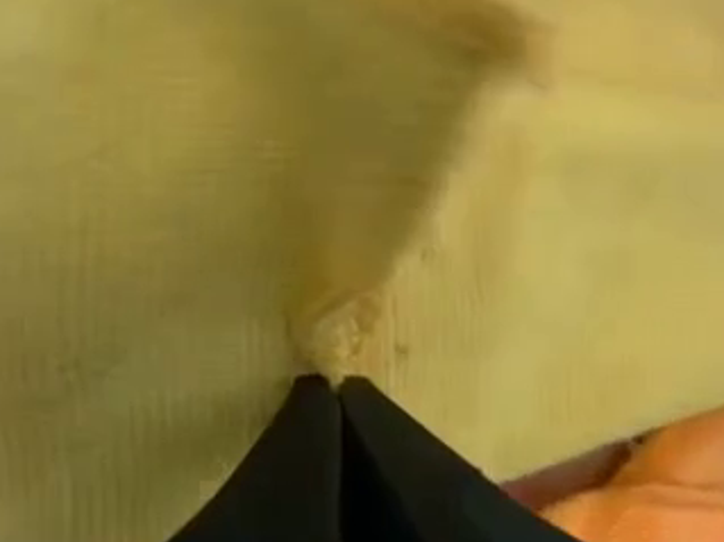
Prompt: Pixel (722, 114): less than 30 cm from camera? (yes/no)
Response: Yes.

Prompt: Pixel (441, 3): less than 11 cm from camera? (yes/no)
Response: No.

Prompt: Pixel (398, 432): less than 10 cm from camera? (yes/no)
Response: Yes.

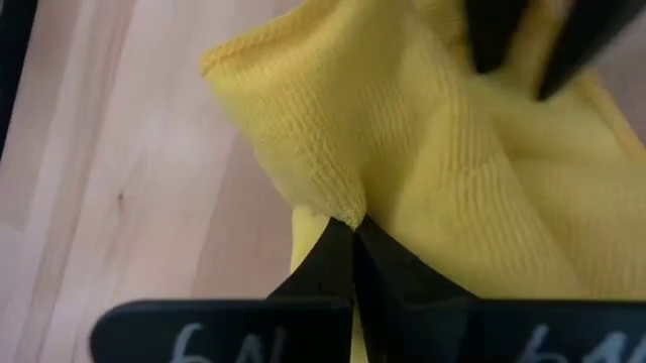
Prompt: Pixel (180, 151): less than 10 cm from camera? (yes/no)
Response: No.

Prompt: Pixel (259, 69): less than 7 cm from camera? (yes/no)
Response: No.

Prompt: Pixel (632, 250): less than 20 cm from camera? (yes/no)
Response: Yes.

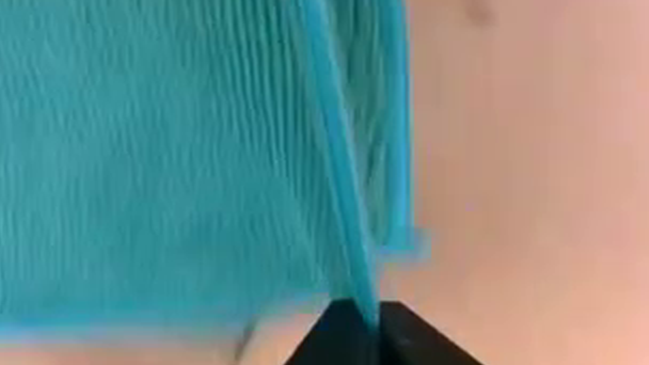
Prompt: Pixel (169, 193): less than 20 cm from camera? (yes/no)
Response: Yes.

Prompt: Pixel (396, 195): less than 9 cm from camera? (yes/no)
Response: No.

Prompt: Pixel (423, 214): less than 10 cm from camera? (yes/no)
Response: No.

